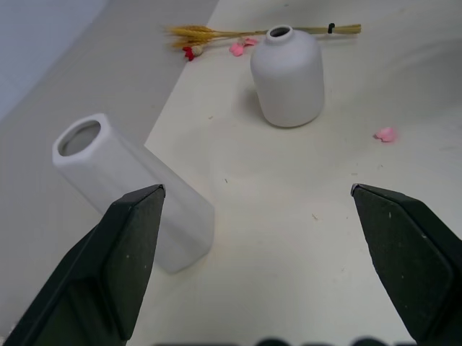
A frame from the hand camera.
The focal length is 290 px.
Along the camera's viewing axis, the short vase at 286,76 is 27 cm out.
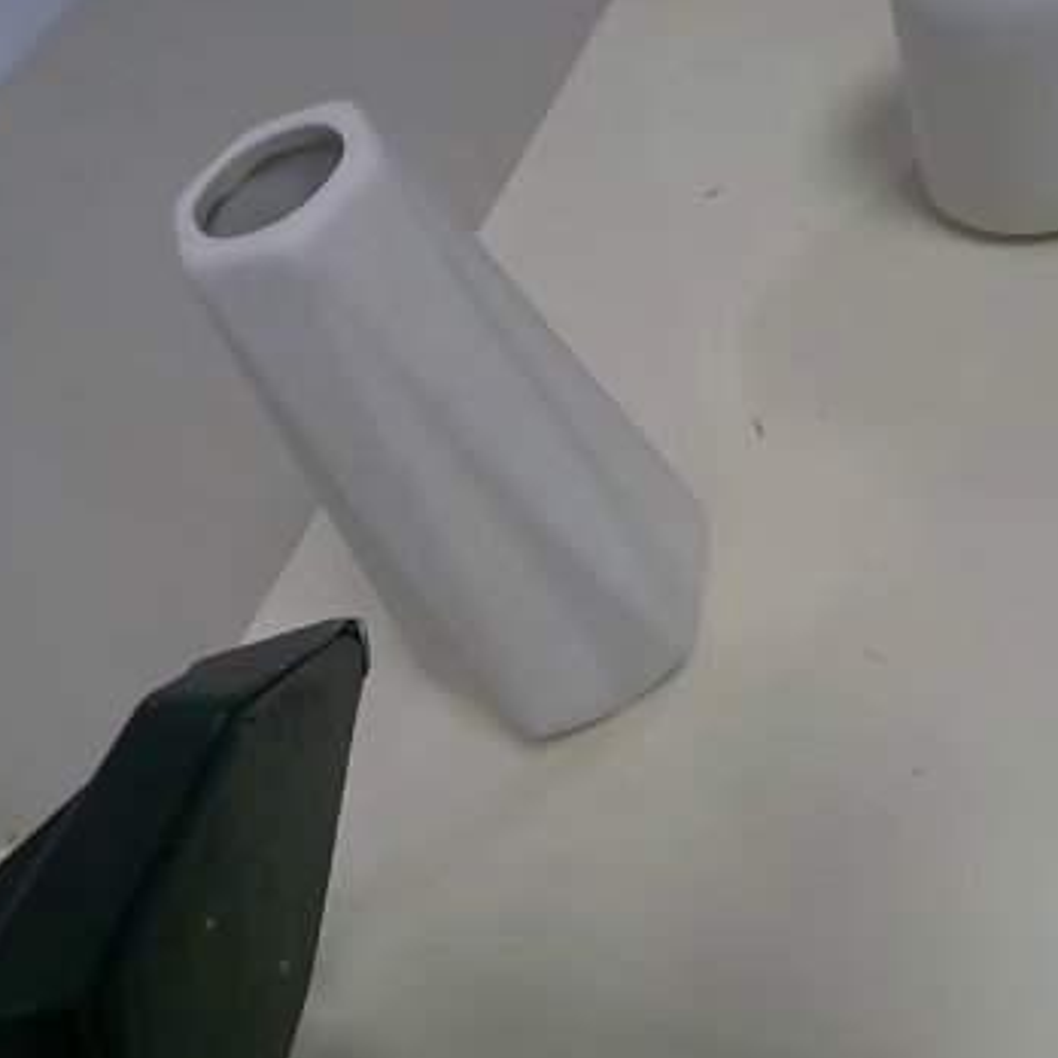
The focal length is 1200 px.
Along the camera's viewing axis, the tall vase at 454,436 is 23 cm out.
